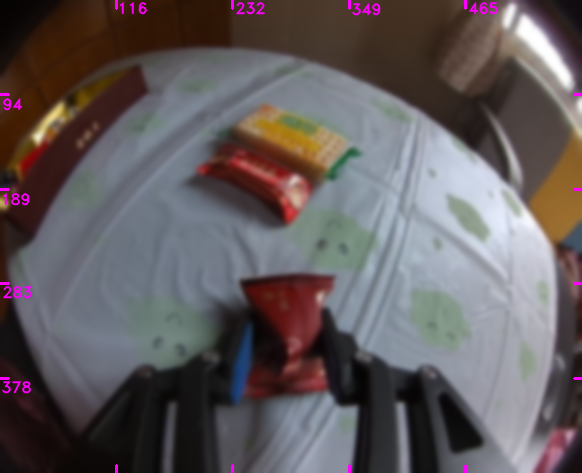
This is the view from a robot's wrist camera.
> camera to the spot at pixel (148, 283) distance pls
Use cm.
~12.2 centimetres
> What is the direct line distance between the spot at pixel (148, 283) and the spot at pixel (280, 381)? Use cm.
~9.8 centimetres
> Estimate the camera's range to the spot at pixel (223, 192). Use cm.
~15.2 centimetres
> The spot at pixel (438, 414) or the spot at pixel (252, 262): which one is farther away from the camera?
The spot at pixel (252, 262)
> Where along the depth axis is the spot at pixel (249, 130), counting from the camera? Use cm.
~15.5 centimetres
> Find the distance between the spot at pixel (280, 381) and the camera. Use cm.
~9.6 centimetres
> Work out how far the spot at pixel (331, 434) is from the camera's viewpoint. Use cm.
~9.7 centimetres
